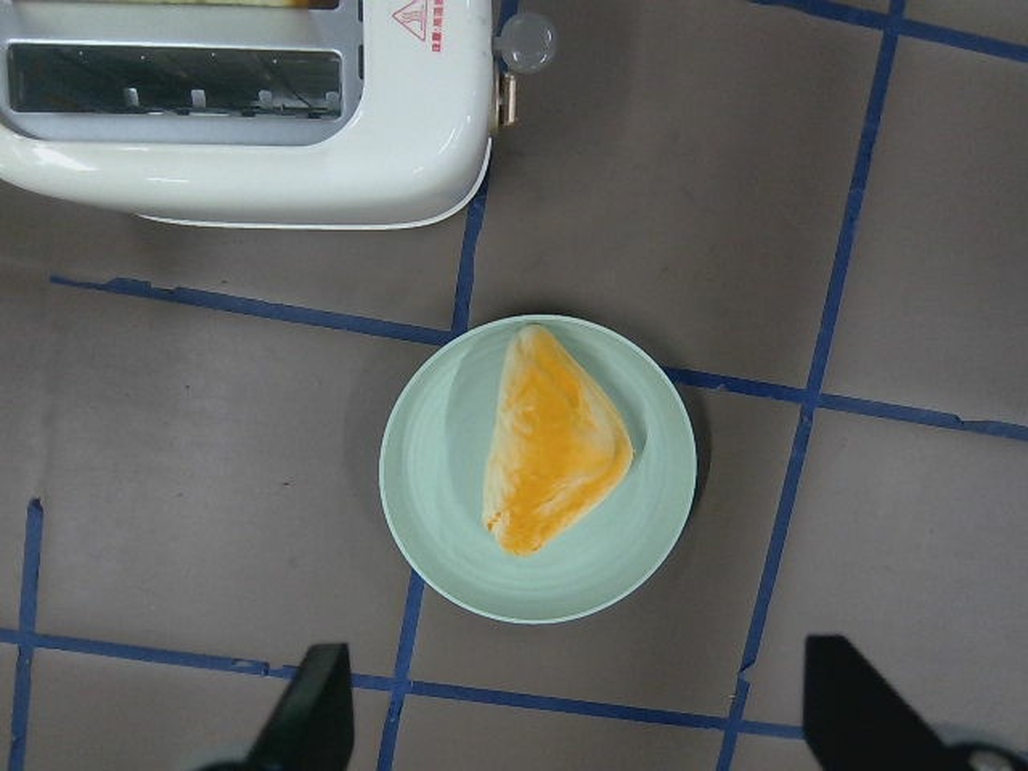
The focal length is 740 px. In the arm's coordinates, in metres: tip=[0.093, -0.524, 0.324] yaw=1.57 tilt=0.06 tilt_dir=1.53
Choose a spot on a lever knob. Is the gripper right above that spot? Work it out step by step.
Lever knob: pixel (524, 44)
Where the gripper would land: (511, 439)
Gap right in the picture ~ 0.003 m
Gap up in the picture ~ 0.185 m
Picture right, in the arm's axes = (cos(yaw), sin(yaw)) = (cos(1.57), sin(1.57)) = (0.001, 1.000)
Picture up, in the arm's axes = (-sin(yaw), cos(yaw)) = (-1.000, 0.001)
Move = gap right * picture right + gap up * picture up = 0.003 * (0.001, 1.000) + 0.185 * (-1.000, 0.001) = (-0.185, 0.003) m
Target = tip + move = (0.093, -0.524) + (-0.185, 0.003) = (-0.092, -0.521) m
Distance to move = sqrt((-0.185)**2 + 0.003**2) = 0.185 m
Lined up (within 0.02 m)? 0.185 >= 0.02, so no
